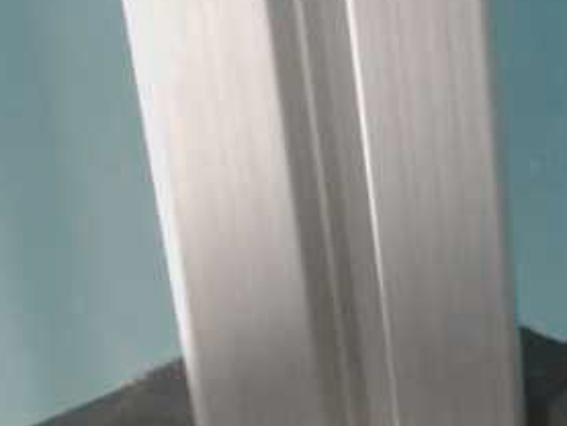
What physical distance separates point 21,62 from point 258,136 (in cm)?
25.3

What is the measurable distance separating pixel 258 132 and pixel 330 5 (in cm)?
1.2

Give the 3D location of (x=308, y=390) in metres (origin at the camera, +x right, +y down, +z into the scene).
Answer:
(0.002, 0.015, 0.114)

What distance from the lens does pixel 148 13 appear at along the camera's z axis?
10.9 cm

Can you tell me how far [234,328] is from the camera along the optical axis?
0.373 ft

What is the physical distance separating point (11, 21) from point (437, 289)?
257 mm

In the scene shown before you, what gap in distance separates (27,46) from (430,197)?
0.256m

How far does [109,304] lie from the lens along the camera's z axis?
368 mm

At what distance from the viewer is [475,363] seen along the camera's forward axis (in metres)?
0.113

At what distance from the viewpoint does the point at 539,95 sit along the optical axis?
0.349 m

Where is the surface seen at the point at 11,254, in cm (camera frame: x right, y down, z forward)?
(-7.3, 1.2, 36.5)

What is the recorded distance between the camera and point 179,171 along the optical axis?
0.111 m

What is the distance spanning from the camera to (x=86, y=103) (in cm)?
35.5

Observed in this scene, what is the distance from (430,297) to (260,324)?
15mm

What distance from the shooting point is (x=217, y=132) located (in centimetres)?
11.0

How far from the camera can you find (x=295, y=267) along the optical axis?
112mm

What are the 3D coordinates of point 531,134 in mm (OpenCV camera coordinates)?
(66, -21, 352)

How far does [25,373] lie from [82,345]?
0.018 m
